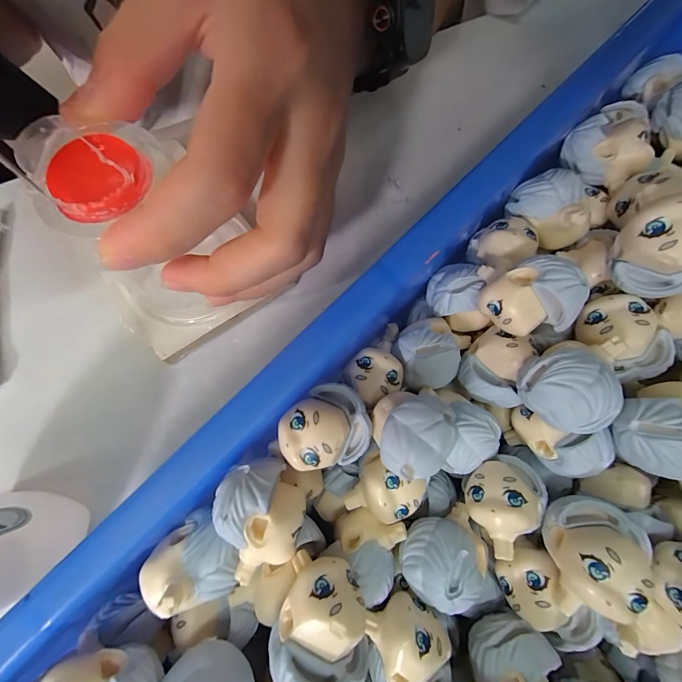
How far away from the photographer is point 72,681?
75 millimetres

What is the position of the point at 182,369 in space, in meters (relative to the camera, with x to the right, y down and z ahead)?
(-0.075, 0.013, 0.152)

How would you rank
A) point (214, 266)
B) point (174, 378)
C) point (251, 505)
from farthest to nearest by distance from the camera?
point (174, 378), point (214, 266), point (251, 505)

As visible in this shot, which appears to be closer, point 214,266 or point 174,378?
point 214,266

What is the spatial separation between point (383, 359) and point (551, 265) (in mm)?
55

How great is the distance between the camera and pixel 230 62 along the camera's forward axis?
79mm

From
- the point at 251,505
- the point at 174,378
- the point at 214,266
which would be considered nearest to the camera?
the point at 251,505

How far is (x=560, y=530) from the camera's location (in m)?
0.091

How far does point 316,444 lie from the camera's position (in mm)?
86

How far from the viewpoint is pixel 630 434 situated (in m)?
0.088

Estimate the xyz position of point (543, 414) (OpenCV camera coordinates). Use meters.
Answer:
(0.058, 0.021, 0.094)

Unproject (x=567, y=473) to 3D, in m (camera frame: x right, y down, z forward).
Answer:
(0.070, 0.041, 0.100)

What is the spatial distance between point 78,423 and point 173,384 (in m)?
0.045

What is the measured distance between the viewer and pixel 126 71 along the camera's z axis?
3.69 inches

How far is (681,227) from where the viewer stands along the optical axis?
8.1 cm

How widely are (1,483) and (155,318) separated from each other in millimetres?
97

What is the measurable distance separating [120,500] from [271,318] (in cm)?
10.2

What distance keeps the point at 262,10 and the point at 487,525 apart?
0.151m

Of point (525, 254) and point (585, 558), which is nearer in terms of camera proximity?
point (585, 558)

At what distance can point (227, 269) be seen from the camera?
0.330 feet

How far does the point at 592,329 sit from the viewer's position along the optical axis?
10.1 cm

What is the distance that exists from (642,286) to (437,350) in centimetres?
6.1
